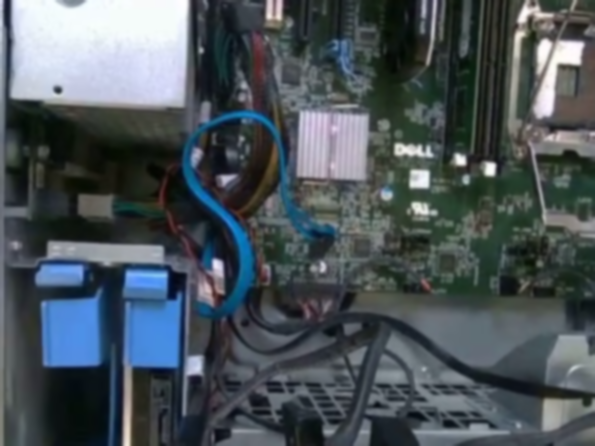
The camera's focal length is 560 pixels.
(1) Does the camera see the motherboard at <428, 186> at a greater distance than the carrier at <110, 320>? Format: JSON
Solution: {"value": true}
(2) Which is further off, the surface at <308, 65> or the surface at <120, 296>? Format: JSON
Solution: {"value": "surface at <308, 65>"}
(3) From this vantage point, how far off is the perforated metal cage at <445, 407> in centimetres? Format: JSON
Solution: {"value_cm": 32.6}
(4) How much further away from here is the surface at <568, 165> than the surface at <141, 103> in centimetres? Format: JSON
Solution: {"value_cm": 18.6}
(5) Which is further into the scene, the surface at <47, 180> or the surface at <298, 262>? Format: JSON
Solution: {"value": "surface at <298, 262>"}
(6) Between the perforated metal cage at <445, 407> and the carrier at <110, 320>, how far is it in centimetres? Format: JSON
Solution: {"value_cm": 20.6}
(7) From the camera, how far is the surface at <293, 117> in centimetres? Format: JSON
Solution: {"value_cm": 34.8}
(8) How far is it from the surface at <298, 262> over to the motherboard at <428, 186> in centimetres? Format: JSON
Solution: {"value_cm": 9.7}
